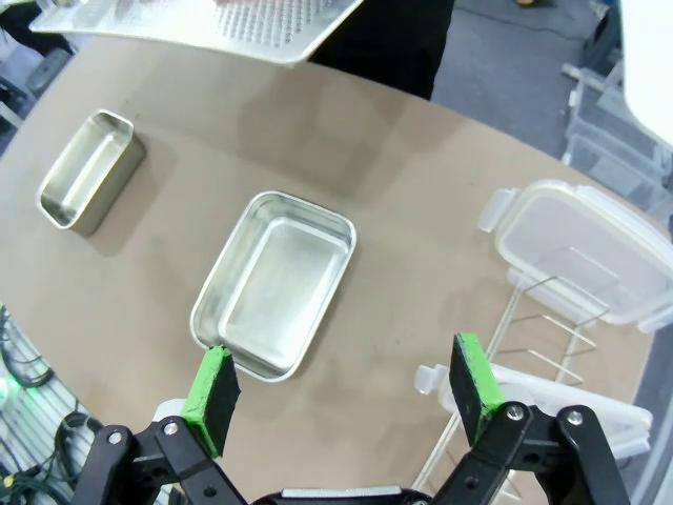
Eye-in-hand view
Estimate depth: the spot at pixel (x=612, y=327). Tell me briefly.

About 37.1 cm.

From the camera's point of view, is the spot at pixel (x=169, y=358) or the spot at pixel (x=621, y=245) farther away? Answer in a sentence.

The more distant is the spot at pixel (x=169, y=358).

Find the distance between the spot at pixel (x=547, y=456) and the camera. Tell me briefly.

Looks like 8.1 cm.

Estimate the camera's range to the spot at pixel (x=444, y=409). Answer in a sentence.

I'd say 37.7 cm.

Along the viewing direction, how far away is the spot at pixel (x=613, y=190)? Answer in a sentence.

That's 127.1 cm.

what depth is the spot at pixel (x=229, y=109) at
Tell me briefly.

About 52.0 cm from the camera.

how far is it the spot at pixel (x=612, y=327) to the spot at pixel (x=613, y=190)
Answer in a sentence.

I'd say 126.9 cm.

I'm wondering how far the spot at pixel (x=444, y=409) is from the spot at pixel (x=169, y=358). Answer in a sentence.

That's roughly 32.4 cm.

